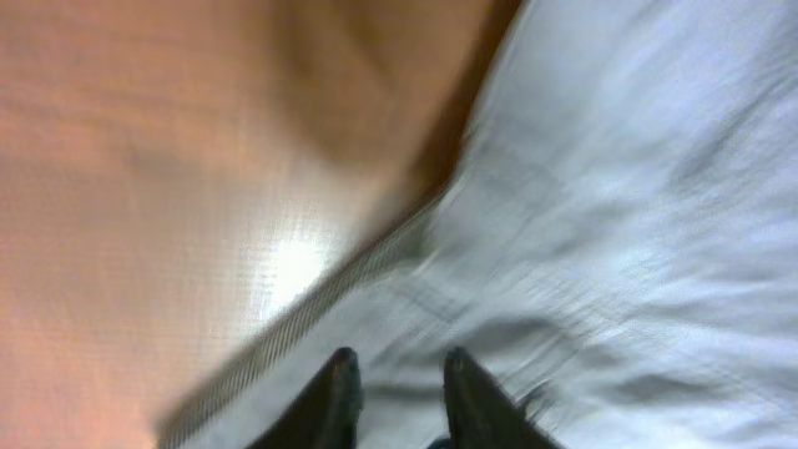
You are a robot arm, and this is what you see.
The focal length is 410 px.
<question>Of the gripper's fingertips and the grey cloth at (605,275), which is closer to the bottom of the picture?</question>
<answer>the gripper's fingertips</answer>
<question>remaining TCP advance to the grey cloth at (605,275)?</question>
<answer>3.8 in</answer>
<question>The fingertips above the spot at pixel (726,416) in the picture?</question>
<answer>yes</answer>
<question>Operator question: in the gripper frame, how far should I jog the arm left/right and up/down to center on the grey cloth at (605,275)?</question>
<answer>right: 4.0 in and down: 1.5 in</answer>
